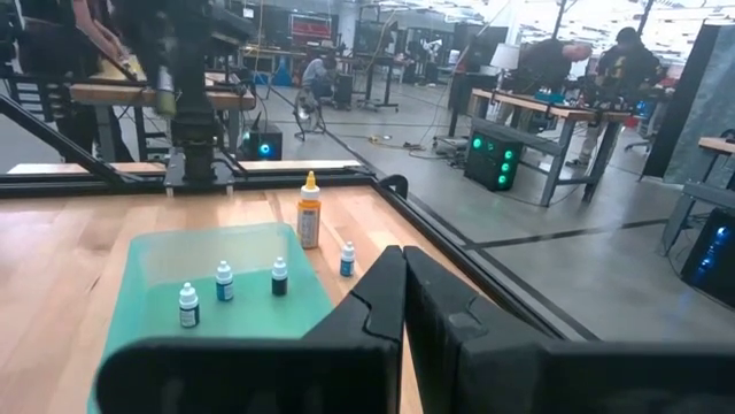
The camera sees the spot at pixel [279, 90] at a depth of 195 in.
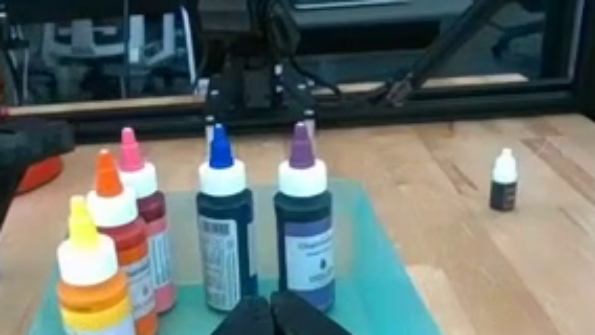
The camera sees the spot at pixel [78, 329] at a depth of 13 in.
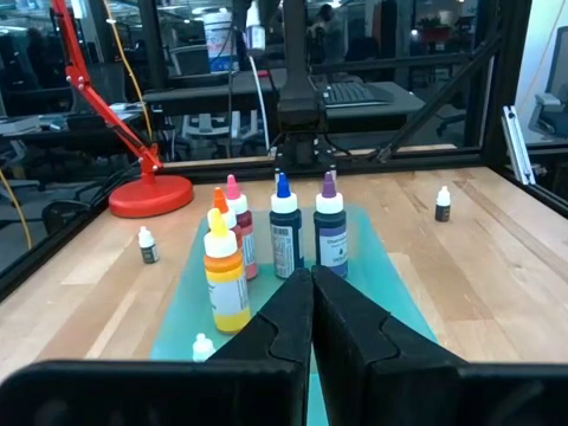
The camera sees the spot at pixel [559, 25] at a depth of 87 in.
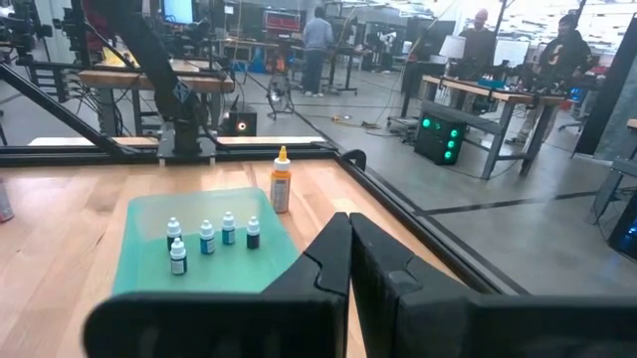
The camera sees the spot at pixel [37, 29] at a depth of 66 in.
